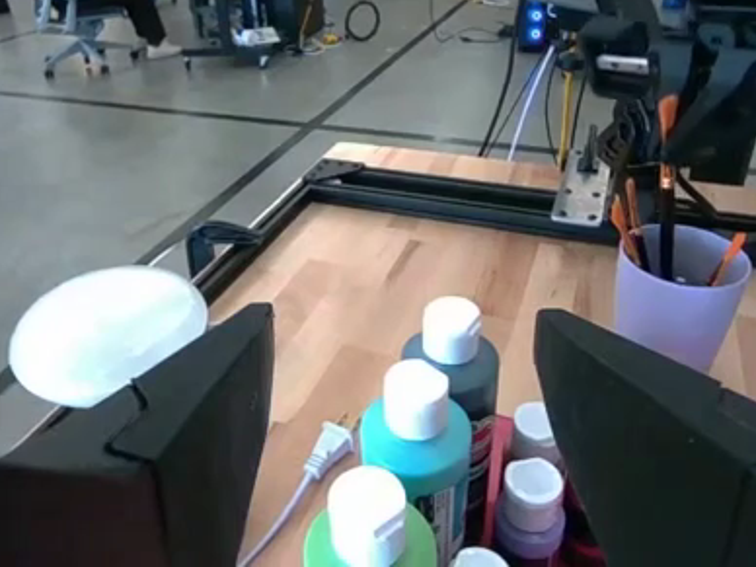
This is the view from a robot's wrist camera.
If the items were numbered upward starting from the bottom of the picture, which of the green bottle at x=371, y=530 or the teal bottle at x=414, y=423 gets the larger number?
the teal bottle
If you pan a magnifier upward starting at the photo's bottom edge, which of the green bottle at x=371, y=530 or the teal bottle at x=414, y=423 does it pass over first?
the green bottle
